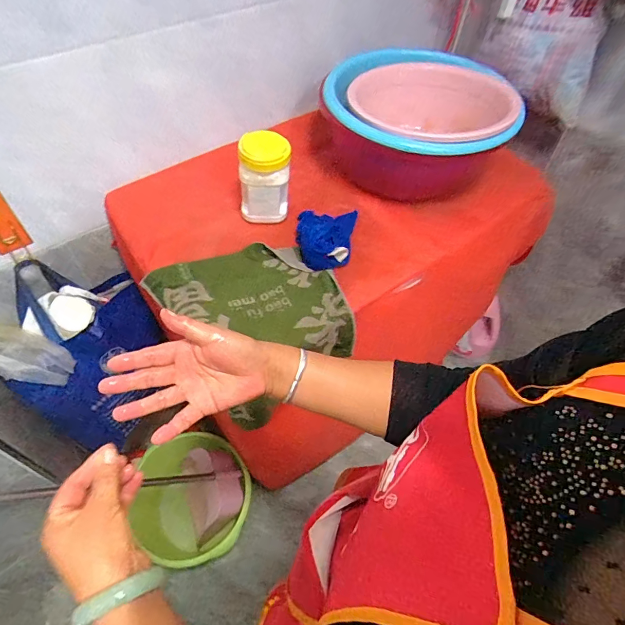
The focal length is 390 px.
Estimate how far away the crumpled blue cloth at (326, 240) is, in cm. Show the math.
Endpoints: (295, 239), (351, 239)
Physical size ≈ 10.4 cm
Size in the image = 351 - 295 = 56 px
Distance = focal length × physical size / size in the image = 390 × 10.4 / 56 = 72.4 cm
